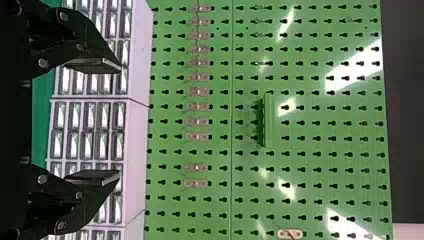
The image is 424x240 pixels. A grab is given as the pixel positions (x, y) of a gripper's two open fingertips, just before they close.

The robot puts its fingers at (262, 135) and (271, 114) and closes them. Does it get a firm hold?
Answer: No

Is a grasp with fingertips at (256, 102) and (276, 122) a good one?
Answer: Yes

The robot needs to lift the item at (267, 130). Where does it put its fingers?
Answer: [[259, 121], [274, 121]]

